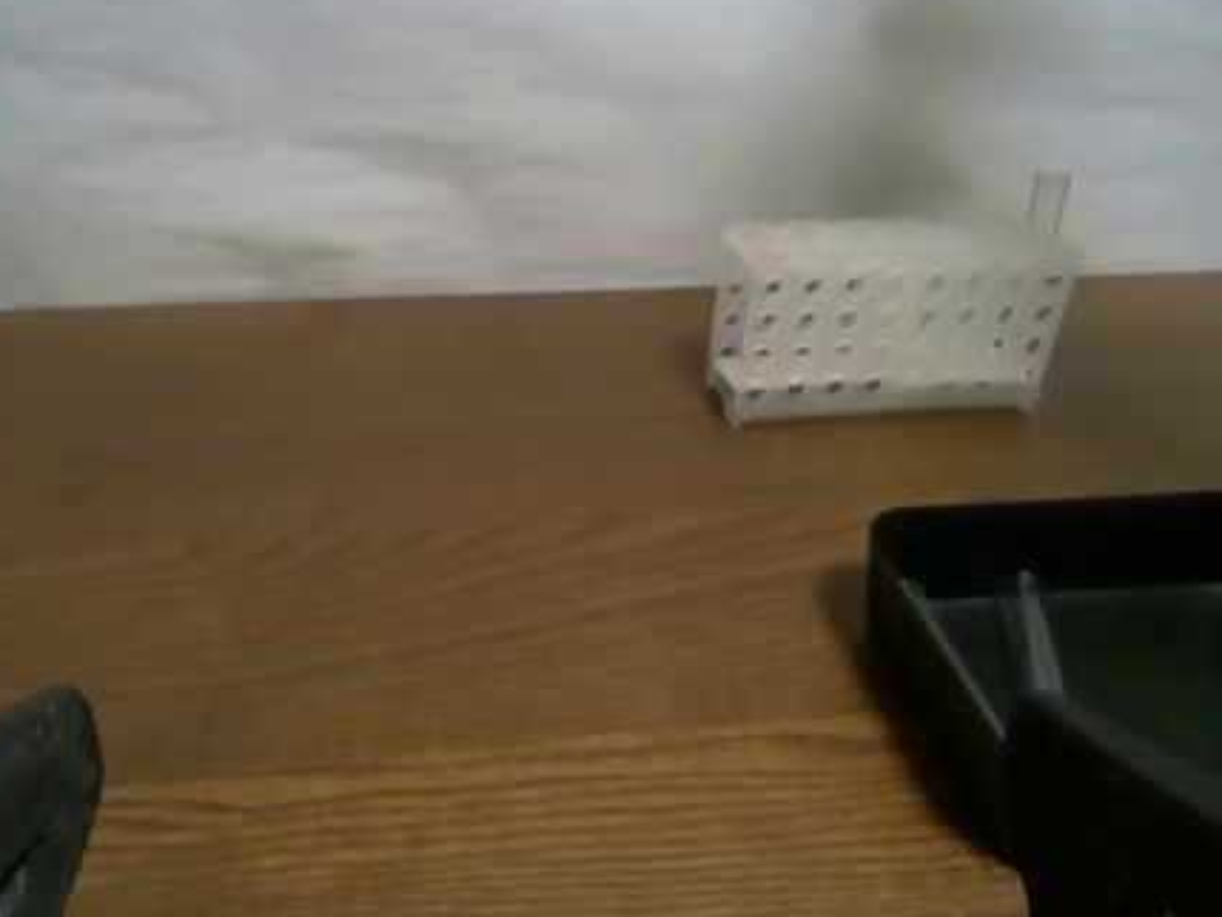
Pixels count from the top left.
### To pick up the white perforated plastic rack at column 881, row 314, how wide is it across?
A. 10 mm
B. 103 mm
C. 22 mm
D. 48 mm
B.

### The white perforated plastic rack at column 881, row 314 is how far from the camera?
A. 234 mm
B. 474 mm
B.

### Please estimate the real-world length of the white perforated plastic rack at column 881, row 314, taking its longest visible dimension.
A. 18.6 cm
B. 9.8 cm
A.

